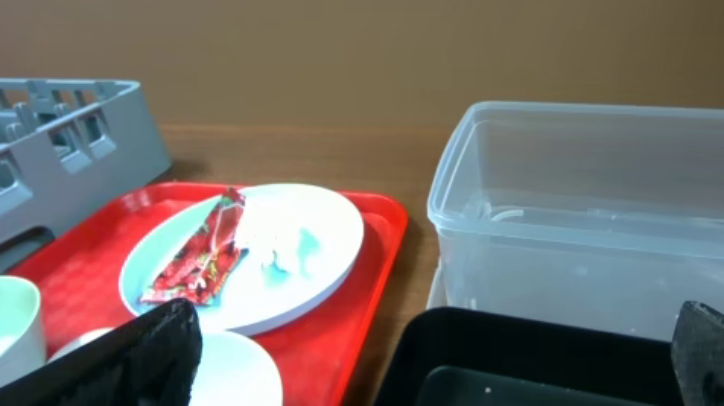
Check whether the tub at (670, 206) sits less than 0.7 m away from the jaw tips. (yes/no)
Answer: yes
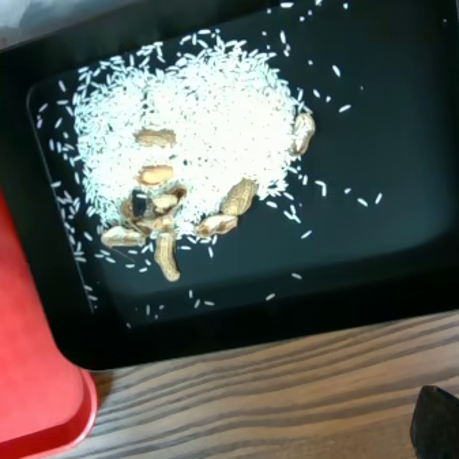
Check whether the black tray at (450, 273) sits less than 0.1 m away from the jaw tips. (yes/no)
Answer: no
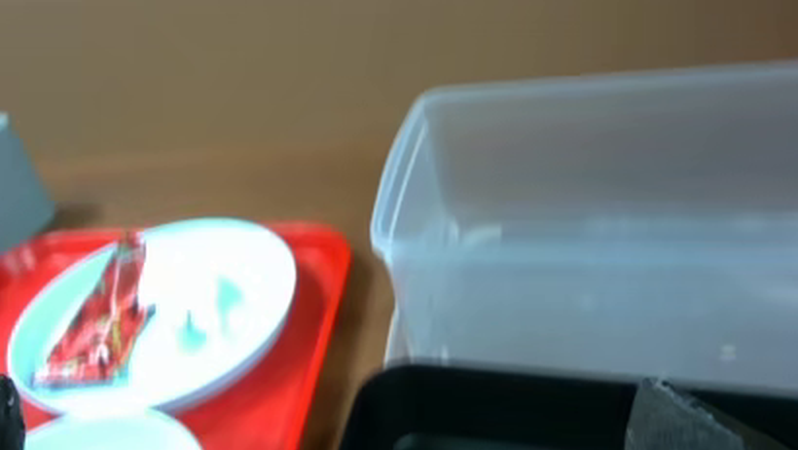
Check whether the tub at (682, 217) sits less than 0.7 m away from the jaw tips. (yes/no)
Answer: yes
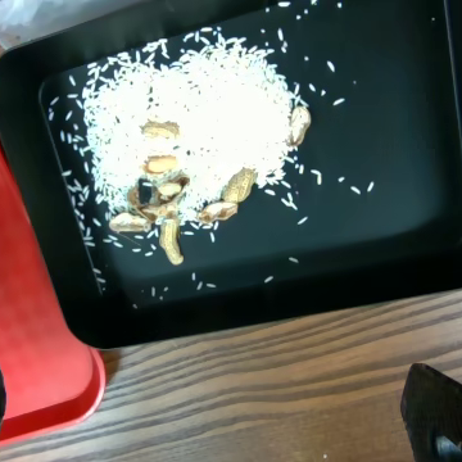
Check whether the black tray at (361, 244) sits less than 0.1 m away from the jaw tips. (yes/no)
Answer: no
